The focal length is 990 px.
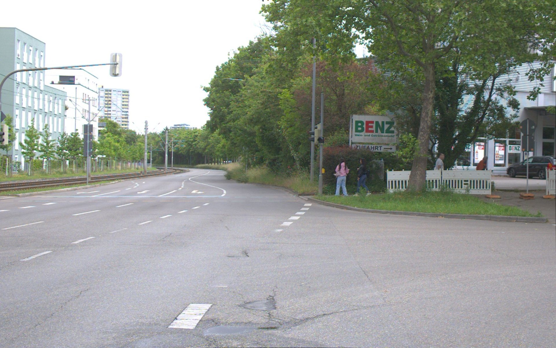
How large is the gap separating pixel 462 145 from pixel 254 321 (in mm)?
35102

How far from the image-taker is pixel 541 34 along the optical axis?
37655 millimetres

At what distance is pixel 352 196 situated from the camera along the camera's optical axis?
39.1 meters

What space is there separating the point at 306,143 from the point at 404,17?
16.6m

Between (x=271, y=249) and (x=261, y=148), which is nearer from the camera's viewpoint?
(x=271, y=249)

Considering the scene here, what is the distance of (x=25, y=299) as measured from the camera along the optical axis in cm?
1087

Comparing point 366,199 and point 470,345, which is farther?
point 366,199

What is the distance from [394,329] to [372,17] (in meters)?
29.0

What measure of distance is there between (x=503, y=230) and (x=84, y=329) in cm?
1564

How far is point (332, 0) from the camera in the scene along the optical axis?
33.1m

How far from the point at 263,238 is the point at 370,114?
26.6 metres

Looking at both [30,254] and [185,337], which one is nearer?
[185,337]

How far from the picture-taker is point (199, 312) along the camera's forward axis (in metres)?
9.85

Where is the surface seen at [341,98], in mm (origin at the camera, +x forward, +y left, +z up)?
(50006, -3298, 3590)

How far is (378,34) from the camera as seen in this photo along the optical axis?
1623 inches

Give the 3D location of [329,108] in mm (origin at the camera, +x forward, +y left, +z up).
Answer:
(48965, -2659, 3055)

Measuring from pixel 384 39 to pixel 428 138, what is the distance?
3.96 metres

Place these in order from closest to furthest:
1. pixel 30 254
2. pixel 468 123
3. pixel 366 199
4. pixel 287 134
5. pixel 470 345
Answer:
pixel 470 345 < pixel 30 254 < pixel 366 199 < pixel 468 123 < pixel 287 134

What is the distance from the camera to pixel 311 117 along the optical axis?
177 feet

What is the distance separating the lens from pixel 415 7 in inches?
1507

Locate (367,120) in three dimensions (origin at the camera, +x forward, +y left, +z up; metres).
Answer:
(45.33, -4.15, 2.27)

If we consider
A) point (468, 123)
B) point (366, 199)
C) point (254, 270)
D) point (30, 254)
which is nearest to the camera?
point (254, 270)

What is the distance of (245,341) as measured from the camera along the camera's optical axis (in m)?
8.33
